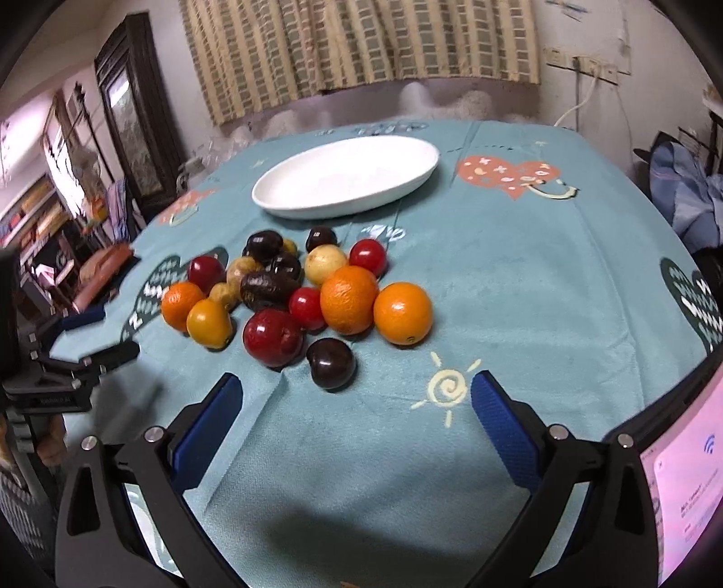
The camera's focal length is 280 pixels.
Distance of point (194, 100) from the lens? Measure in inches.
Answer:
41.6 in.
Which lies at a shorter distance from the camera: point (470, 447) or point (458, 212)?
Answer:
Point (470, 447).
Is point (551, 342) further back in the scene than point (173, 272)? (Y/N)
Answer:
N.
Tell me how far into the scene point (360, 438) sits, measured from the camera. Measure in inches.
Answer:
5.4 in.
need distance point (173, 272) to point (470, 447)
Measure in inches.
Answer:
14.1 in.
What is the distance between the camera and point (289, 360)? Measure in inches.
Answer:
6.9 in.
Straight-line distance, point (551, 342) to point (289, 360)? Measure in inches.
Answer:
6.8 in.
